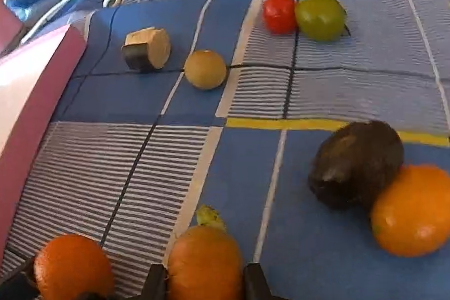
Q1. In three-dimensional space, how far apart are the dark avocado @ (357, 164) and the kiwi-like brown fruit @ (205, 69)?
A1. Straight line: 0.113 m.

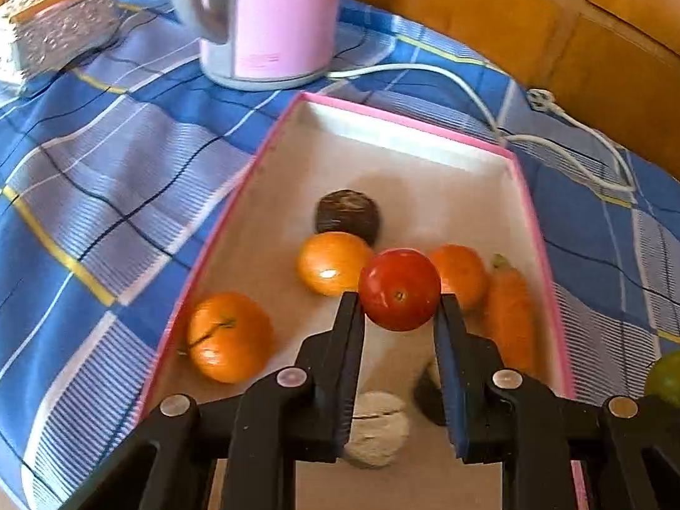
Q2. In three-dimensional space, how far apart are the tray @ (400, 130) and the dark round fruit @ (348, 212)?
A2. Straight line: 0.111 m.

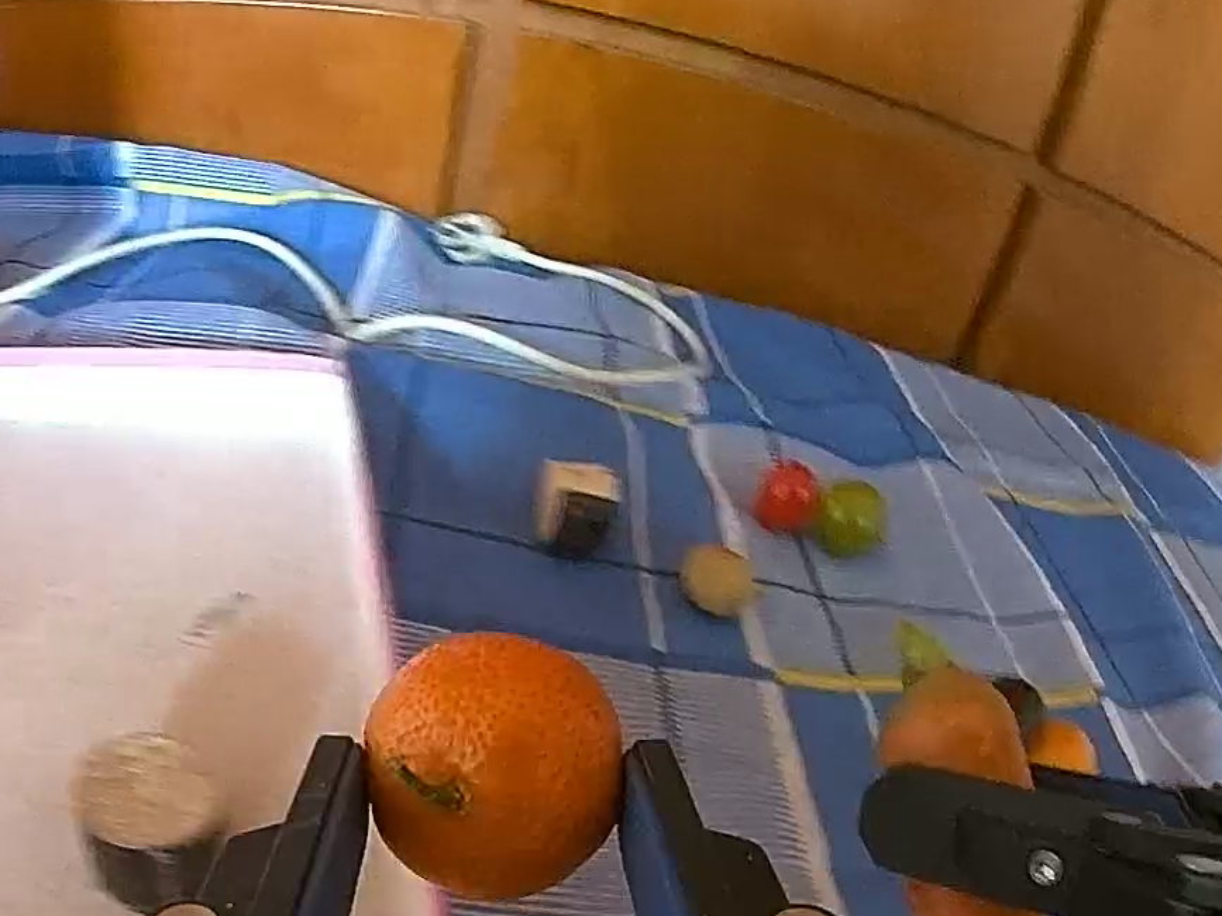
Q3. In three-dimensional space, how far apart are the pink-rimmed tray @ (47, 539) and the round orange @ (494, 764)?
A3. Straight line: 0.213 m.

